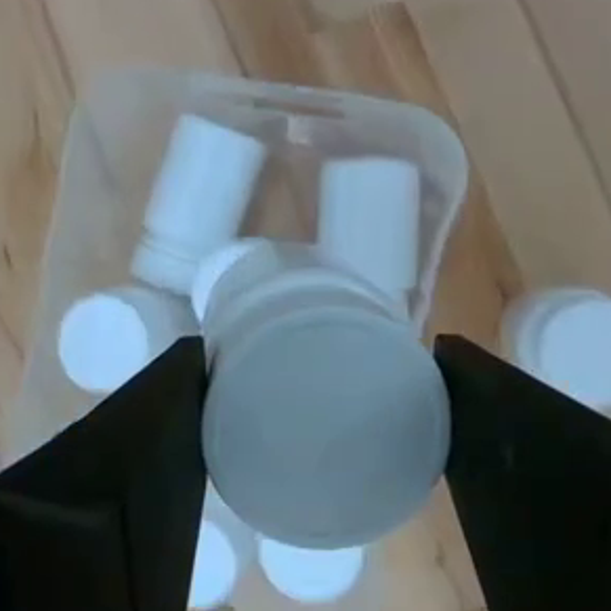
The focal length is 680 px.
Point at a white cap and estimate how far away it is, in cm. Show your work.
Location: (311, 574)
Edge pixels: (263, 568), (357, 577)
Size in pixels = sqrt((357 - 263)**2 + (577 - 568)**2) = 94 px
Physical size ~ 3.2 cm
Distance = focal length * physical size / size in pixels = 680 * 3.2 / 94 = 23.1 cm
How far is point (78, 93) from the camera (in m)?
0.328
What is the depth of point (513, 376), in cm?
8.9
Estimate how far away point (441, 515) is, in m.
0.295
